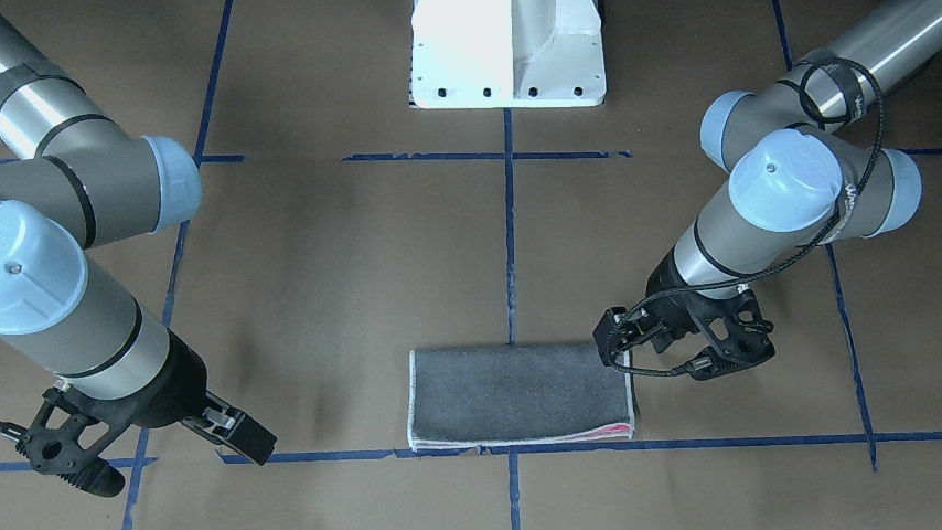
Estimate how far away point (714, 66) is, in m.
1.072
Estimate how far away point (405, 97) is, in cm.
102.5
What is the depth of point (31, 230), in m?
0.456
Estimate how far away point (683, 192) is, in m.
0.982
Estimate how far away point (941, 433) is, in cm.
86.3
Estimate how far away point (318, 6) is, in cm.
108.5
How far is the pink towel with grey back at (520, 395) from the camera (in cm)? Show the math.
Opposite edges: (518, 345), (522, 445)
True size: about 11.4 cm
Size in pixels = sqrt((522 - 518)^2 + (445 - 345)^2) = 100 px
Focal length: about 760 px
Distance = focal length * true size / size in pixels = 760 * 11.4 / 100 = 86.6 cm
